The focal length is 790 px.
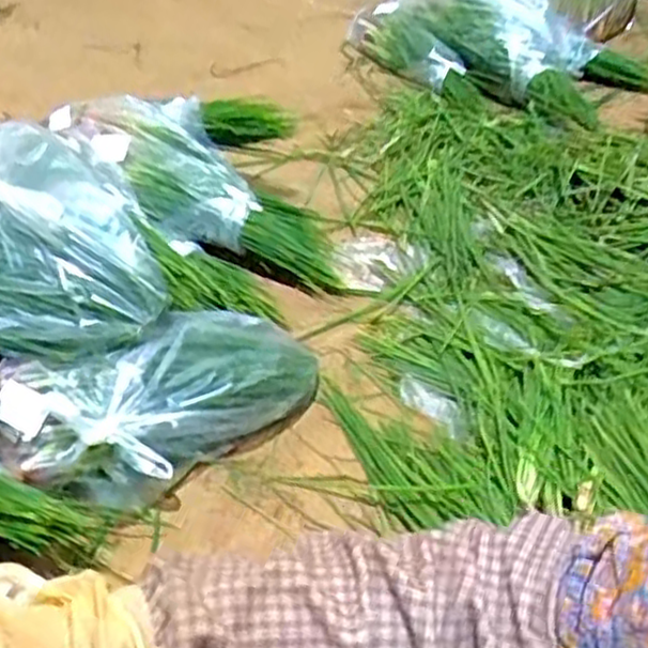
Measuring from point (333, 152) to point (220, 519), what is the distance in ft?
2.90

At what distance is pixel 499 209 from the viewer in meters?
1.44

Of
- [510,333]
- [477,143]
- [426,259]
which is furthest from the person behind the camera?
[477,143]

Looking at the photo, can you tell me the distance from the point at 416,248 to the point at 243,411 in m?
0.50

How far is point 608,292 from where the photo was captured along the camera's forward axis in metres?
1.28

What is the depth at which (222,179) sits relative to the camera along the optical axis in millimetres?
1372

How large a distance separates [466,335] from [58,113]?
932mm

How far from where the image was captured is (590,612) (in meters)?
0.29

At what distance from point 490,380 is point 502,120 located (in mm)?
717

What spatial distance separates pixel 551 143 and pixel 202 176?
665 millimetres

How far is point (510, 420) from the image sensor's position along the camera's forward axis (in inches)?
40.98

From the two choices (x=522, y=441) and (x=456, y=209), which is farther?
(x=456, y=209)

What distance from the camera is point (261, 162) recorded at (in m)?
1.48

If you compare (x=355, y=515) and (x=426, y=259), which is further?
(x=426, y=259)

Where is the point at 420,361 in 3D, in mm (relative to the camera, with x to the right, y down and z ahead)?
(148, 58, 1201)

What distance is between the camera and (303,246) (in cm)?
133.5

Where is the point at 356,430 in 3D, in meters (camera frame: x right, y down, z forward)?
(0.047, 0.153, 1.128)

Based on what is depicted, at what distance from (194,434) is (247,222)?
0.43 metres

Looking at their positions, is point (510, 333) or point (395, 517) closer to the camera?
point (395, 517)

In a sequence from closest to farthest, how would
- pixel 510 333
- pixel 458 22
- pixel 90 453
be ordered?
pixel 90 453
pixel 510 333
pixel 458 22

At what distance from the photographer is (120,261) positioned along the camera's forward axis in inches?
42.96

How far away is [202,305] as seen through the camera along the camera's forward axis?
113.6 cm

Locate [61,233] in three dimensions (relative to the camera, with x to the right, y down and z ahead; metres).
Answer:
(-0.354, -0.121, 1.070)
